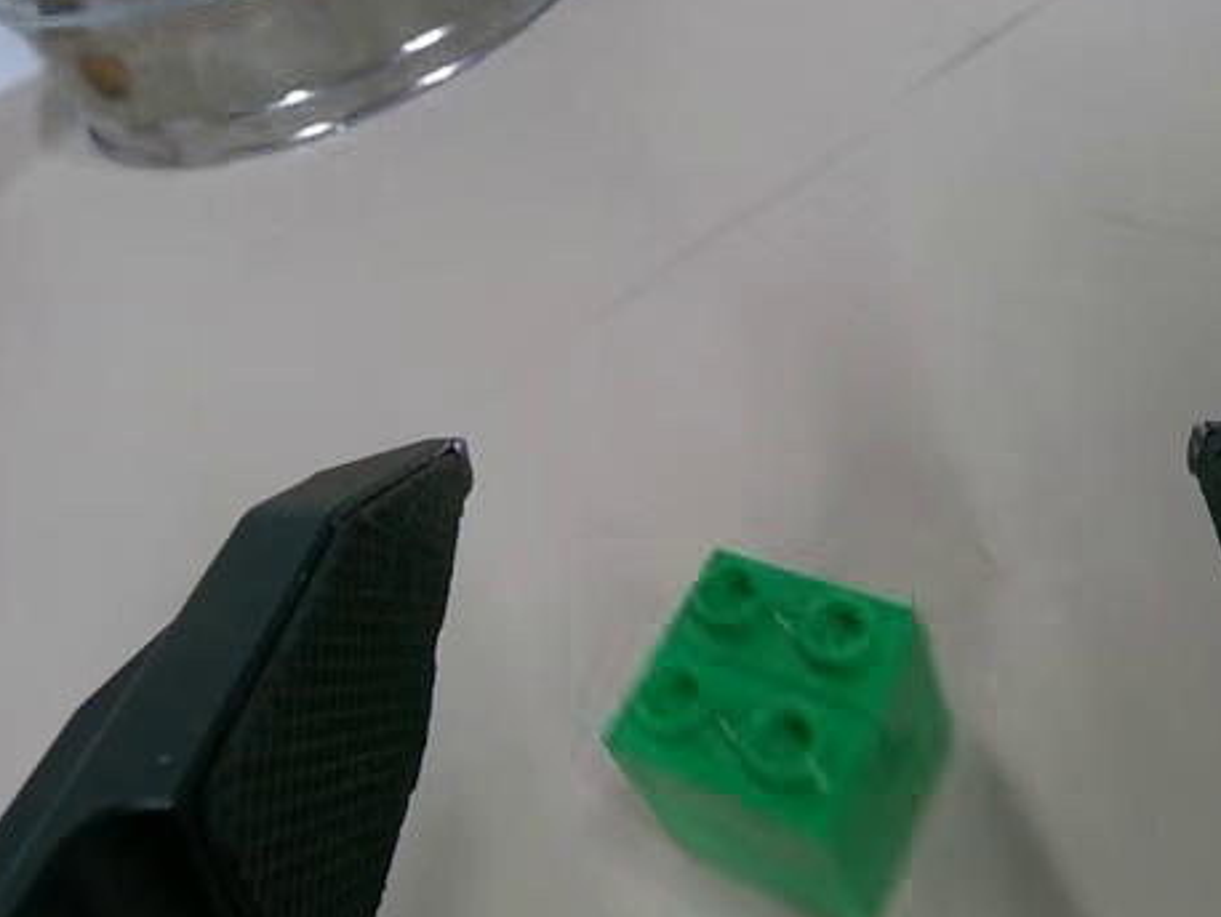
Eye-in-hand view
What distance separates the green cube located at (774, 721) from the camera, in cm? 12.4
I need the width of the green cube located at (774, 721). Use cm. 4.3
